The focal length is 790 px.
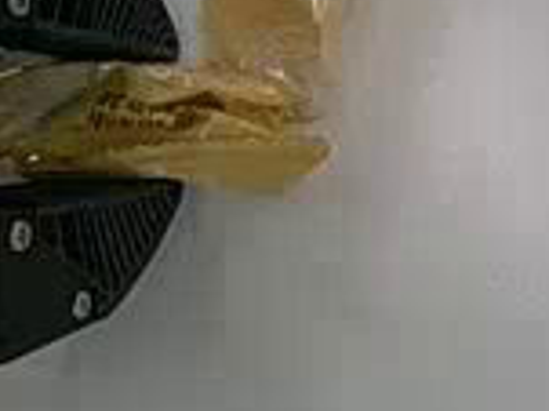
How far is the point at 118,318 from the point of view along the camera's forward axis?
0.203m

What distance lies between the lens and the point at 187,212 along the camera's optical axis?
0.223 meters

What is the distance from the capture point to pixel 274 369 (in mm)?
199

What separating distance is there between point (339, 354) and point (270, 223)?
0.042m

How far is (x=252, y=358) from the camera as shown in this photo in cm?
20.0

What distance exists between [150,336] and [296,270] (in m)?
0.040

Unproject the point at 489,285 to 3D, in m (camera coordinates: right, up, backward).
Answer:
(0.060, -0.023, -0.219)

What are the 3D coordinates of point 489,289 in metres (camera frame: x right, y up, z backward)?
(0.060, -0.024, -0.219)

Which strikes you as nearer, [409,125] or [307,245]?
[307,245]

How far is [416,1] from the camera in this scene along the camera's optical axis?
288mm

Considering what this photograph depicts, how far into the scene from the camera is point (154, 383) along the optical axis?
195 millimetres

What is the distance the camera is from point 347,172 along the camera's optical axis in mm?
237

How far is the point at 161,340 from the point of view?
0.201 meters

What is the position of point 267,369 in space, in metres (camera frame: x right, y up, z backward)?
(-0.001, -0.039, -0.199)

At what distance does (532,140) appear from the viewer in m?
0.254

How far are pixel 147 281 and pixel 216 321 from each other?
0.067ft

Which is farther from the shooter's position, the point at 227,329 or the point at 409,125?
the point at 409,125

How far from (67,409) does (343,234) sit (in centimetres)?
8.0

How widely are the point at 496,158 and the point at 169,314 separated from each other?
0.112 meters
